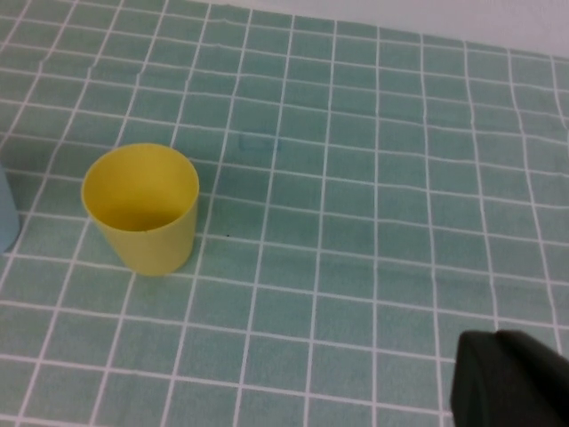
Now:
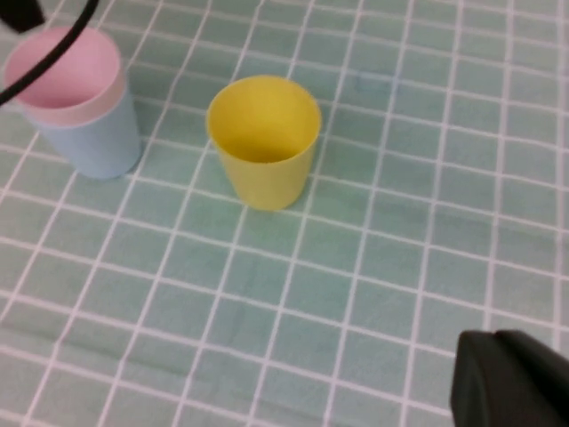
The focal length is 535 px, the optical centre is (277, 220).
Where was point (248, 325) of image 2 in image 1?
[140, 398]
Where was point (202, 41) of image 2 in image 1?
[82, 110]
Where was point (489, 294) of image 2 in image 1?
[376, 335]
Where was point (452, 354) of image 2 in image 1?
[345, 399]
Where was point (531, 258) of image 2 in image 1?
[411, 296]
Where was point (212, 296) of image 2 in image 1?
[100, 373]
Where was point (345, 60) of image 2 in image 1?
[227, 121]
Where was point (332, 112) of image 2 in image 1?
[217, 172]
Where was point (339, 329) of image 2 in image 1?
[234, 390]
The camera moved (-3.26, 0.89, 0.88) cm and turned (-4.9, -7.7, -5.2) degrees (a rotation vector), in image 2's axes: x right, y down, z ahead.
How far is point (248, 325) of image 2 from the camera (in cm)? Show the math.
Match in image 1: (140, 398)
Lens distortion: small
Corrected for the turn = (140, 398) rotated by (4.9, 7.7, 5.2) degrees = (204, 335)
Disparity in x = 204 - 248 = -44 px
Pixels from centre = 204 - 277 = -73 px
Depth = (focal length * move right - pixels from centre * move ahead) / disparity = (535 * (-3.26) - (-73) * 0.88) / (-44) = (-1744.1 - (-64.24)) / (-44) = -1679.86 / (-44) = 38.2 cm
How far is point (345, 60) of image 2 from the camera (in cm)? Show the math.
Match in image 1: (227, 121)
Lens distortion: small
Corrected for the turn = (227, 121) rotated by (4.9, 7.7, 5.2) degrees = (310, 72)
Disparity in x = 310 - 345 = -35 px
Pixels from centre = 310 - 277 = 33 px
Depth = (focal length * move right - pixels from centre * move ahead) / disparity = (535 * (-3.26) - 33 * 0.88) / (-35) = (-1744.1 - 29.04) / (-35) = -1773.14 / (-35) = 50.7 cm
